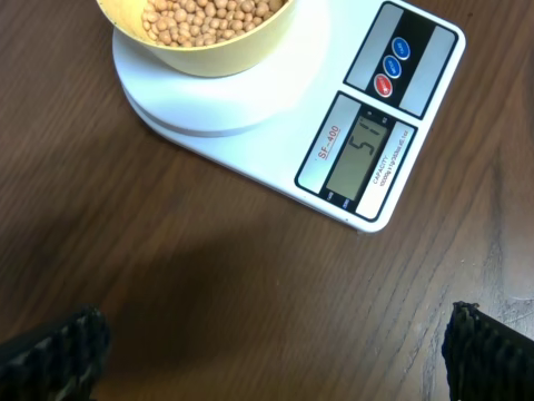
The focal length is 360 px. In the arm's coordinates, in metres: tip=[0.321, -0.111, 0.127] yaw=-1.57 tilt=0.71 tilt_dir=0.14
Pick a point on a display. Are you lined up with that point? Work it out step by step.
Display: pixel (363, 158)
Spot straight below the gripper: (302, 308)
Gap right in the picture: about 0.038 m
Gap up in the picture: about 0.089 m
Picture right, in the arm's axes = (cos(yaw), sin(yaw)) = (cos(-1.57), sin(-1.57)) = (0.001, -1.000)
Picture up, in the arm's axes = (-sin(yaw), cos(yaw)) = (1.000, 0.001)
Move = gap right * picture right + gap up * picture up = 0.038 * (0.001, -1.000) + 0.089 * (1.000, 0.001) = (0.089, -0.038) m
New position = tip + move = (0.321, -0.111) + (0.089, -0.038) = (0.410, -0.149) m
Distance to move = sqrt(0.089^2 + (-0.038)^2) = 0.097 m
Lined up (within 0.02 m)? 0.097 >= 0.02, so no
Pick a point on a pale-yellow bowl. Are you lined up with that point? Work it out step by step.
Pale-yellow bowl: pixel (213, 55)
Spot straight below the gripper: (302, 308)
Gap right in the picture: about -0.041 m
Gap up in the picture: about 0.125 m
Picture right, in the arm's axes = (cos(yaw), sin(yaw)) = (cos(-1.57), sin(-1.57)) = (0.001, -1.000)
Picture up, in the arm's axes = (-sin(yaw), cos(yaw)) = (1.000, 0.001)
Move = gap right * picture right + gap up * picture up = -0.041 * (0.001, -1.000) + 0.125 * (1.000, 0.001) = (0.125, 0.041) m
New position = tip + move = (0.321, -0.111) + (0.125, 0.041) = (0.446, -0.070) m
Distance to move = sqrt(0.125^2 + 0.041^2) = 0.132 m
Lined up (within 0.02 m)? 0.132 >= 0.02, so no
